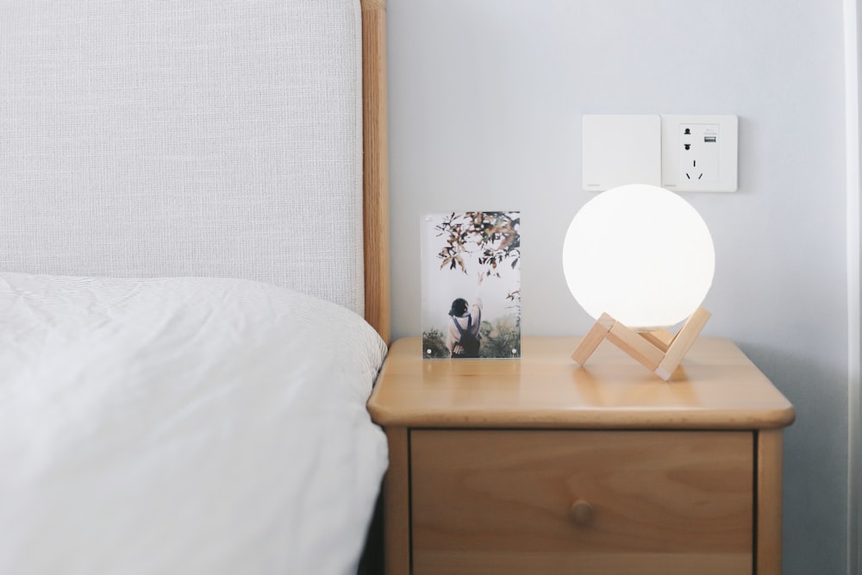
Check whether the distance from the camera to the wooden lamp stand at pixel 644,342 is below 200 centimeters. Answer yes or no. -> Yes.
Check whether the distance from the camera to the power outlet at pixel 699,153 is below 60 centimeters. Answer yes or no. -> No.
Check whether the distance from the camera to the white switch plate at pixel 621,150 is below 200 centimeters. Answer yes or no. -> Yes.
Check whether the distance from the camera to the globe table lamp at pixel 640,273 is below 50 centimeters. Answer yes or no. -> No.
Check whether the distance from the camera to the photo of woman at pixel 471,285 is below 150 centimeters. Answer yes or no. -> Yes.
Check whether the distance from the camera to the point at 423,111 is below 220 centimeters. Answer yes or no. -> Yes.
